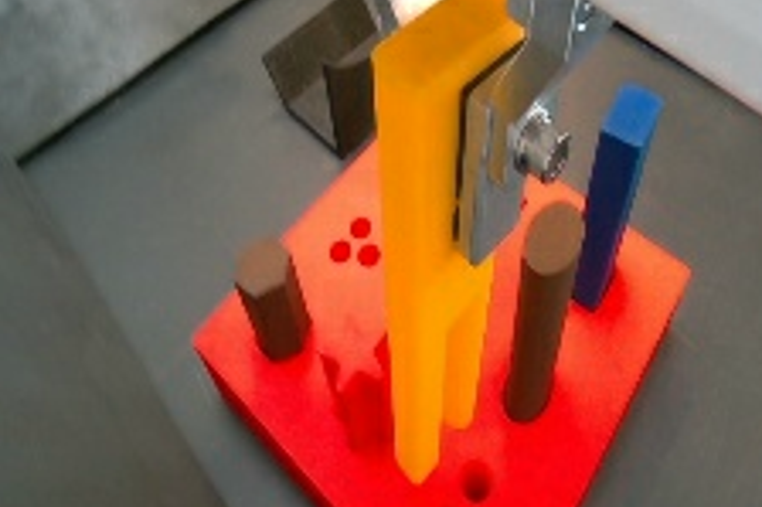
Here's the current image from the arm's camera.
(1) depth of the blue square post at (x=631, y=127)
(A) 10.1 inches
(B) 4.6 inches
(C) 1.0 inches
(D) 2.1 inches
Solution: A
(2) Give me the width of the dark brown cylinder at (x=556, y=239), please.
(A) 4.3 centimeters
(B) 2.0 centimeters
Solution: B
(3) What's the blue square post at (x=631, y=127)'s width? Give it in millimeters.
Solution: 20 millimeters.
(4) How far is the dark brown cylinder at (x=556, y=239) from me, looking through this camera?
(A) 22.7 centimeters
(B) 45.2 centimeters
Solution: A
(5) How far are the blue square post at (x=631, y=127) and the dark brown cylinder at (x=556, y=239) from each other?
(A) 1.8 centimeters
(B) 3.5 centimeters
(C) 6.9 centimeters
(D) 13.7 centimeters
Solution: C
